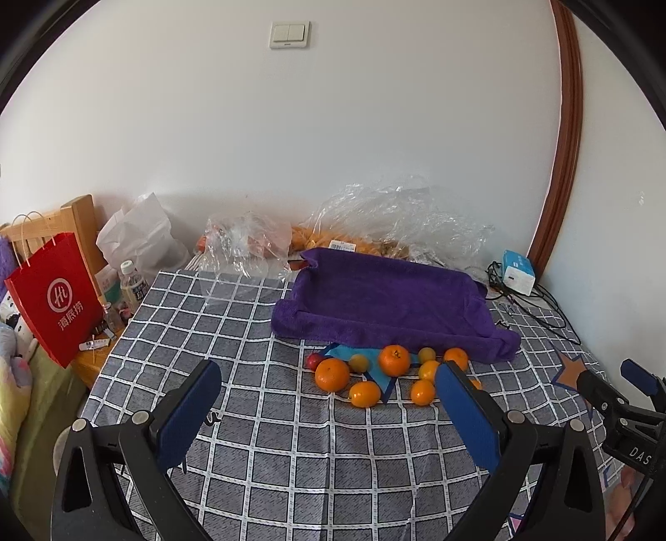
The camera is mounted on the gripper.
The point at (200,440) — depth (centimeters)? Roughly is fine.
21 centimeters
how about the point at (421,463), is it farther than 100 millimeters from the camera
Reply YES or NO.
YES
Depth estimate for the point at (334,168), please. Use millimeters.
548 millimeters
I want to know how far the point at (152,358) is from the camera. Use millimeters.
278 millimeters
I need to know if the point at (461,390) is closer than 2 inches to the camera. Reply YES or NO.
NO
